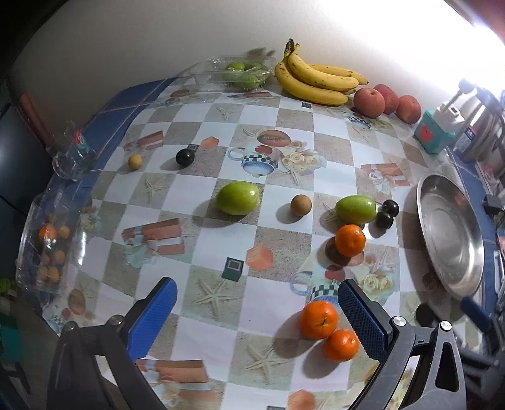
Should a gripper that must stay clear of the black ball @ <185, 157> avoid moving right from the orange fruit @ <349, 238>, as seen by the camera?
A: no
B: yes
A
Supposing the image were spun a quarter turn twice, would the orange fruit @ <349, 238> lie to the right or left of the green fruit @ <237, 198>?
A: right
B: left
B
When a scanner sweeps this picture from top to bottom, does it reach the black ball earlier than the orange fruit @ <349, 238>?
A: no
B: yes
B
